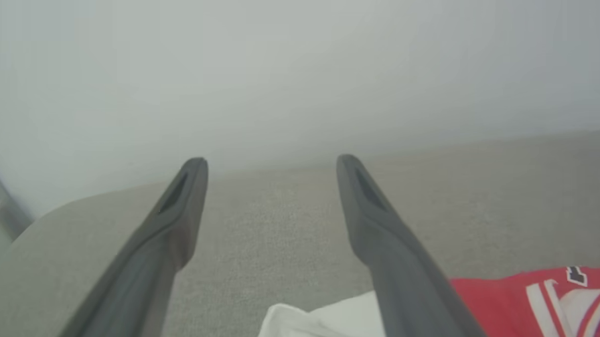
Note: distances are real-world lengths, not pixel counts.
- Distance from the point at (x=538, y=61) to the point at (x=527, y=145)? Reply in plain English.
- Straight line: 258 mm.
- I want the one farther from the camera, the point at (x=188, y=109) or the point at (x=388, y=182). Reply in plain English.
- Looks like the point at (x=188, y=109).
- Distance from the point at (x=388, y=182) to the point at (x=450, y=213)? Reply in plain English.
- approx 83 mm
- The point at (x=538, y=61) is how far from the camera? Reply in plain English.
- Approximately 603 mm.
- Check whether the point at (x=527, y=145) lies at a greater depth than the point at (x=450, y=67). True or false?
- false
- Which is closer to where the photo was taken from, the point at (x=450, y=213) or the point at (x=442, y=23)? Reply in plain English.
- That's the point at (x=450, y=213).
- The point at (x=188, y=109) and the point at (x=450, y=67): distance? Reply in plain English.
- Estimated: 485 mm.
